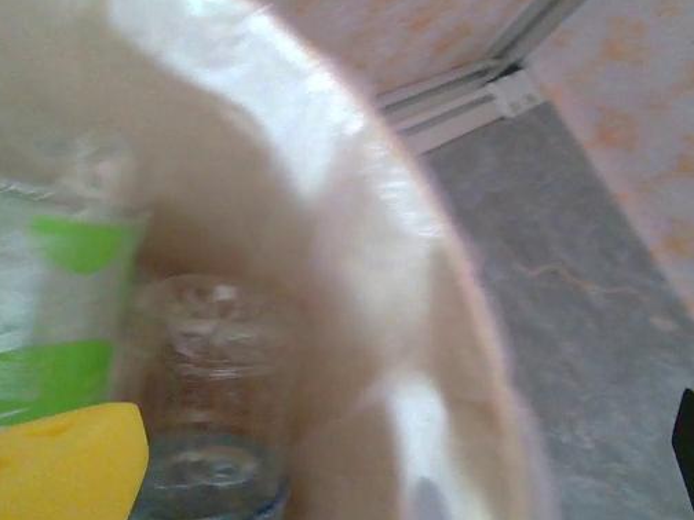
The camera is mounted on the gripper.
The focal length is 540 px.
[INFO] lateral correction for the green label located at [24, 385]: left
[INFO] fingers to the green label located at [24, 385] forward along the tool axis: 4.5 cm
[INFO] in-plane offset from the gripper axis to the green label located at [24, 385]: 10.8 cm to the left and 3.7 cm down
